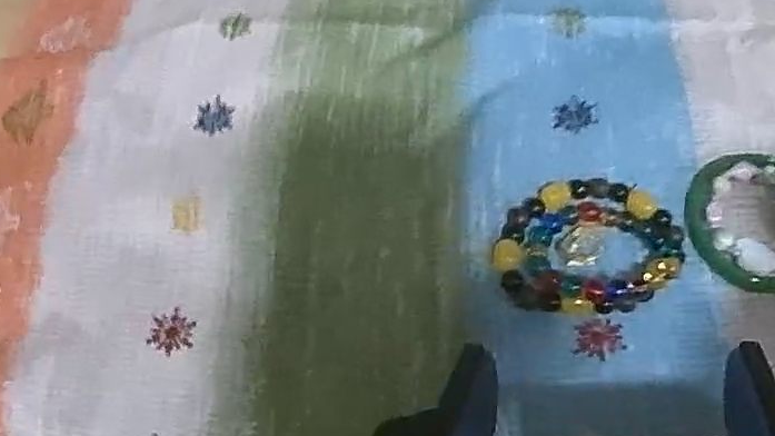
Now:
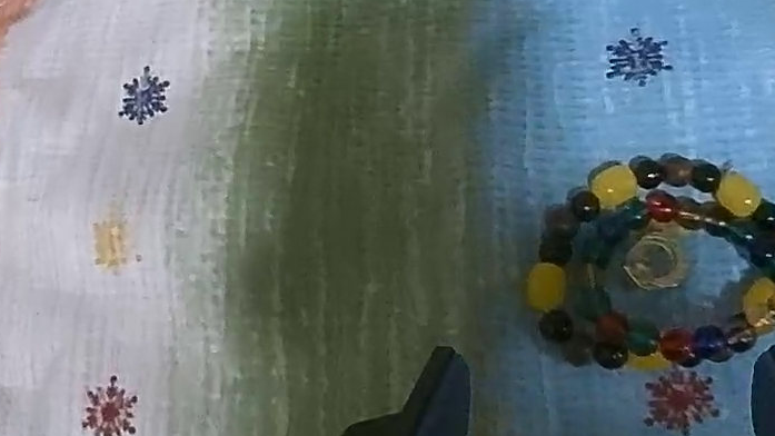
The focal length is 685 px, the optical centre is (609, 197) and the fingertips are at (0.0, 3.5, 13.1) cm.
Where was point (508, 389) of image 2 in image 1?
[477, 321]
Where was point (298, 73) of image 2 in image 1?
[334, 111]
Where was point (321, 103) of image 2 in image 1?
[352, 132]
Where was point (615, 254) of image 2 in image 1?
[555, 239]
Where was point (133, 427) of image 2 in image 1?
[191, 343]
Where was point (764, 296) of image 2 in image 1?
[658, 269]
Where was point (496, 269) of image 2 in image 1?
[473, 243]
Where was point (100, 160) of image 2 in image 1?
[178, 158]
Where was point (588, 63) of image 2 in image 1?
[541, 117]
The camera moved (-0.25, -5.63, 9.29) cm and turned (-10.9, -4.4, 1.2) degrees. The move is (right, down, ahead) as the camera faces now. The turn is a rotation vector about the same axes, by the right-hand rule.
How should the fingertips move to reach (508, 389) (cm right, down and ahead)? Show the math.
Match in image 1: (477, 321)
Lens distortion: small
Corrected for the turn = (477, 321) rotated by (10.9, 4.4, -1.2) degrees = (534, 191)
Disparity in y = 191 - 389 = -198 px
Pixels from centre = 191 - 197 = -6 px
Depth = (focal length * move down - pixels from centre * move ahead) / disparity = (685 * (-5.63) - (-6) * 9.29) / (-198) = (-3856.55 - (-55.74)) / (-198) = -3800.81 / (-198) = 19.2 cm
Right of the camera: about -2.9 cm
Down from the camera: about 5.6 cm
From the fingertips = (right, down, depth) - fingertips = (-2.9, 5.6, 19.2) - (0.0, 3.5, 13.1) = (-2.9, 2.1, 6.1) cm
Between the fingers? no
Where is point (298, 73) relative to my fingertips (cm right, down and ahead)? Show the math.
Match in image 1: (334, 111)
Lens distortion: noticeable, but triangulation still works here
Corrected for the turn = (334, 111) rotated by (10.9, 4.4, -1.2) degrees = (380, -16)
Disparity in y = -16 - 73 = -89 px
Pixels from centre = -16 - 197 = -213 px
Depth = (focal length * move down - pixels from centre * move ahead) / disparity = (685 * (-5.63) - (-213) * 9.29) / (-89) = (-3856.55 - (-1978.77)) / (-89) = -1877.78 / (-89) = 21.1 cm
Right of the camera: about -10.4 cm
Down from the camera: about -4.1 cm
From the fingertips = (right, down, depth) - fingertips = (-10.4, -4.1, 21.1) - (0.0, 3.5, 13.1) = (-10.4, -7.6, 8.0) cm
Between the fingers? no
